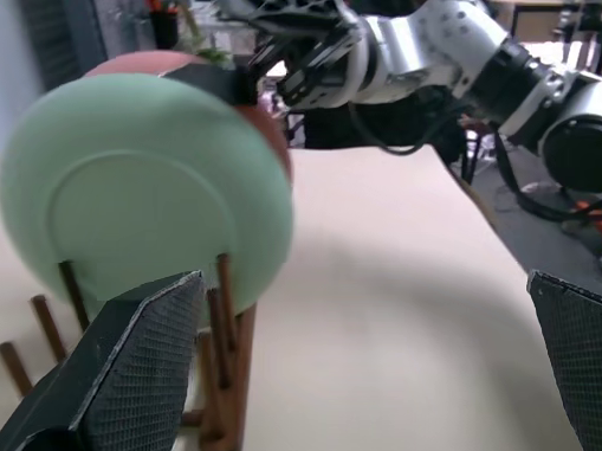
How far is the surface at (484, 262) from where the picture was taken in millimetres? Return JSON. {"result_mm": 459}
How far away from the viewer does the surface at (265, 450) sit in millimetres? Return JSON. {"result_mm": 280}
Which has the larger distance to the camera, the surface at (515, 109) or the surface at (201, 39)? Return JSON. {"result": "surface at (201, 39)"}
